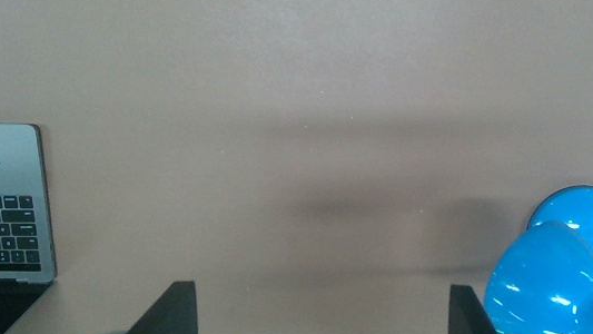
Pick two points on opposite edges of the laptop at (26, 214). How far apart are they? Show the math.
Actual span ≈ 22.9 cm
Opposite edges: (26, 125), (26, 310)
Apparent span = 310 - 125 = 185 px
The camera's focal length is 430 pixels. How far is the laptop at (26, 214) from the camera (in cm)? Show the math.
Depth = focal length · actual span / apparent span = 430 · 22.9 / 185 = 53.2 cm
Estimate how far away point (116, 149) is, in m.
0.544
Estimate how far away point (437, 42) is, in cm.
53.2
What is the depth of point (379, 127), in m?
0.549
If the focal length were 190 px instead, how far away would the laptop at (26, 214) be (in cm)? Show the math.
Depth = focal length · actual span / apparent span = 190 · 22.9 / 185 = 23.5 cm
